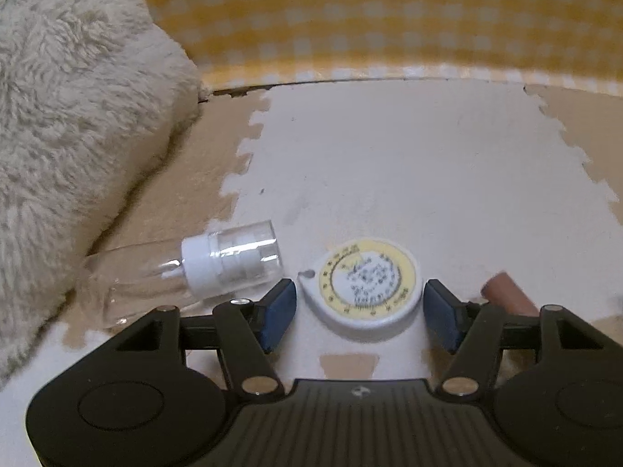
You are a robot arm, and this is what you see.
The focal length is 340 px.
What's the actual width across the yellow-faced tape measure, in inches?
1.9
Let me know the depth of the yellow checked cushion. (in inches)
11.1
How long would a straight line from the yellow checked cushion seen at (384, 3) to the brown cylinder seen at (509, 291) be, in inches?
10.9
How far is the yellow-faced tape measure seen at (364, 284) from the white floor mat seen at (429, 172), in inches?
4.4
